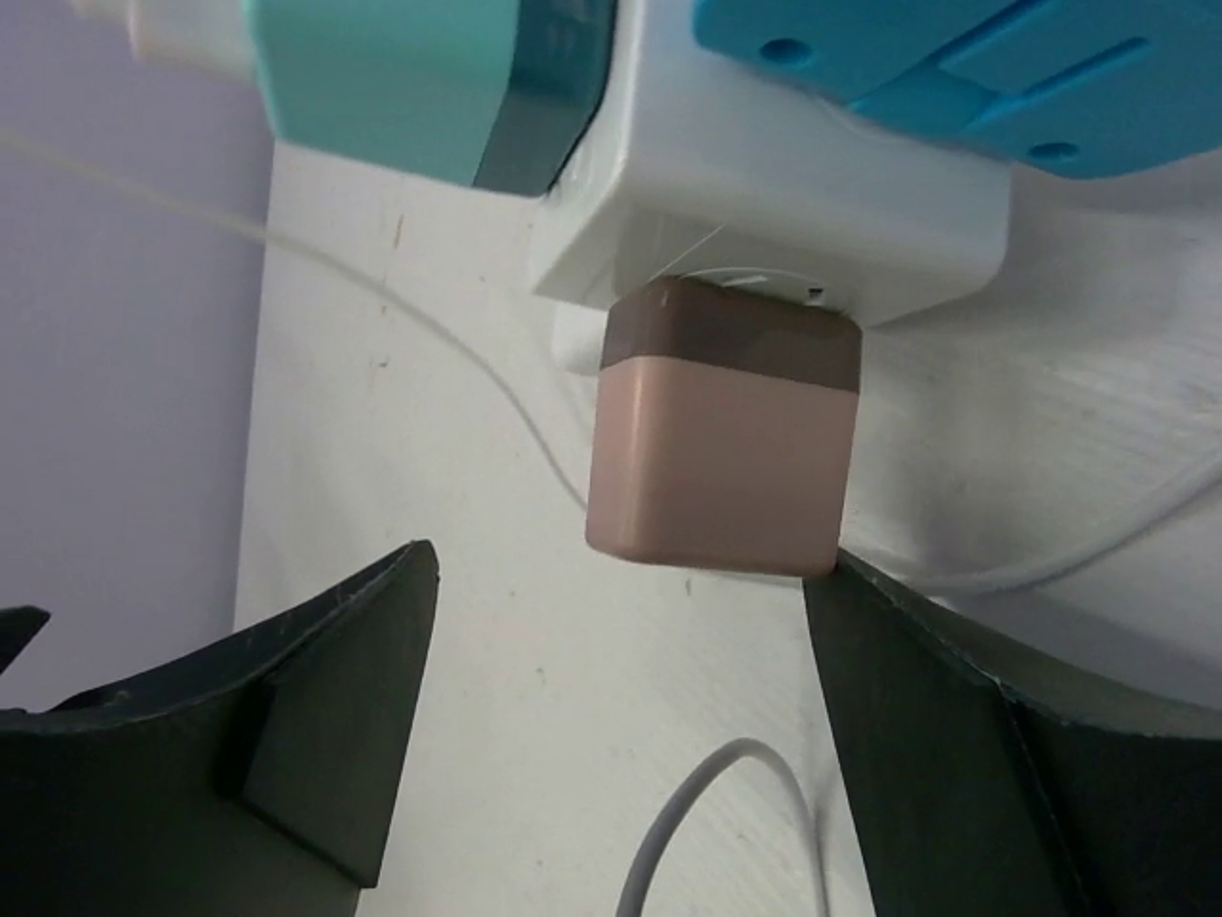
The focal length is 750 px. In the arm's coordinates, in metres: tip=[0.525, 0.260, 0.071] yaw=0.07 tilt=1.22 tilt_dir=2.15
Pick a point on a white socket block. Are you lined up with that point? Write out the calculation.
White socket block: pixel (711, 170)
Going straight down, the gripper lands at: (789, 556)
Gap right in the picture ~ 0.062 m, ignoring height (the point only appears left of the landing spot because of the viewpoint)
Gap up in the picture ~ 0.046 m
Picture right, in the arm's axes = (cos(yaw), sin(yaw)) = (cos(0.07), sin(0.07)) = (0.998, 0.070)
Picture up, in the arm's axes = (-sin(yaw), cos(yaw)) = (-0.070, 0.998)
Move = gap right * picture right + gap up * picture up = 0.062 * (0.998, 0.070) + 0.046 * (-0.070, 0.998) = (0.059, 0.050) m
Goal = tip + move = (0.525, 0.260) + (0.059, 0.050) = (0.584, 0.310) m
Distance to move = sqrt(0.059**2 + 0.050**2) = 0.077 m
Lined up (within 0.02 m)? 0.077 >= 0.02, so no
